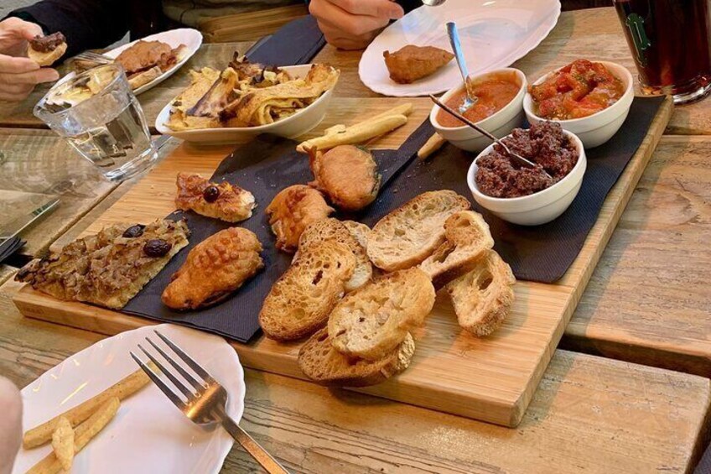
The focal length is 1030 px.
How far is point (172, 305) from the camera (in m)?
0.76
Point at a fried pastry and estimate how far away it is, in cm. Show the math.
Position in the image: (107, 263)
Edges: (17, 280), (186, 238)
Size in pixels = √((186 − 17)² + (280 − 238)²) = 174 px
Actual size ≈ 14.0 cm
Distance = focal length × actual size / size in pixels = 1030 × 14.0 / 174 = 82.9 cm
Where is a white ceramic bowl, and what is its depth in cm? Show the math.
Position in the image: (247, 133)
Edges: (160, 132), (328, 105)
Size in pixels = √((328 − 160)² + (132 − 105)²) = 170 px
Actual size ≈ 15.5 cm
Distance = focal length × actual size / size in pixels = 1030 × 15.5 / 170 = 93.9 cm
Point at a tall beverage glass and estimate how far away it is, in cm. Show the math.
Position in the image: (101, 121)
Edges: (60, 80), (147, 168)
Size in pixels = √((147 − 60)² + (168 − 80)²) = 124 px
Actual size ≈ 11.7 cm
Distance = focal length × actual size / size in pixels = 1030 × 11.7 / 124 = 97.2 cm
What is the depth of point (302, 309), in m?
0.71
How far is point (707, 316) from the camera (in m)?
0.63
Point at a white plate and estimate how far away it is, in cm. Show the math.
Position in the image: (138, 413)
Edges: (23, 414), (242, 403)
Size in pixels = √((242 − 23)² + (414 − 403)²) = 219 px
Actual size ≈ 14.7 cm
Distance = focal length × actual size / size in pixels = 1030 × 14.7 / 219 = 69.1 cm
